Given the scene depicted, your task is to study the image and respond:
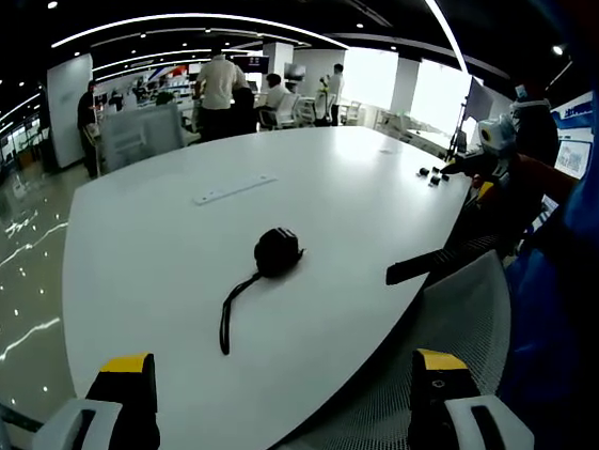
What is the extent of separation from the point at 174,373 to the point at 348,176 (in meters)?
0.828

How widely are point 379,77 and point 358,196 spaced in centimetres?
527.7

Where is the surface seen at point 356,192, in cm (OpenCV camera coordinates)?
(19.3, -11.1, 75.4)

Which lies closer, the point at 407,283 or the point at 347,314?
the point at 347,314

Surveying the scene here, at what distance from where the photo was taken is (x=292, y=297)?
0.390 meters

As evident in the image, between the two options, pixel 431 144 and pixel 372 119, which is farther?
pixel 372 119

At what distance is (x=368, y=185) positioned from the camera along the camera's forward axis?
2.691 ft

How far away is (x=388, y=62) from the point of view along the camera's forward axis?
403.0 centimetres

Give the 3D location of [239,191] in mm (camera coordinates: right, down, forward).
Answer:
(-183, -103, 677)

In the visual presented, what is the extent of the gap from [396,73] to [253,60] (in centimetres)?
315.8

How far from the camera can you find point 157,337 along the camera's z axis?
0.285 metres

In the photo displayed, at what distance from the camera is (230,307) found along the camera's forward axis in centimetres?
35.4

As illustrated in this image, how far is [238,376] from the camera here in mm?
263

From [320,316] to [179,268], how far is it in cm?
29.2

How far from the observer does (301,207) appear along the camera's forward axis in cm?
63.3

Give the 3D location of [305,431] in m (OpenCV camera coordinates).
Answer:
(0.012, 0.277, 0.212)

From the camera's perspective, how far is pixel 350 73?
4745 mm

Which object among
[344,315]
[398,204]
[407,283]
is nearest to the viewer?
[344,315]

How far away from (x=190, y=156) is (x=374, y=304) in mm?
939

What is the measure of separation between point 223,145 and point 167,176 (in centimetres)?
38.5

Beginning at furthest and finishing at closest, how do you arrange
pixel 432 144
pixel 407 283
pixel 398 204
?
pixel 432 144
pixel 398 204
pixel 407 283

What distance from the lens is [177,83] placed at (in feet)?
15.265

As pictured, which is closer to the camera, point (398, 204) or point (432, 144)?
point (398, 204)
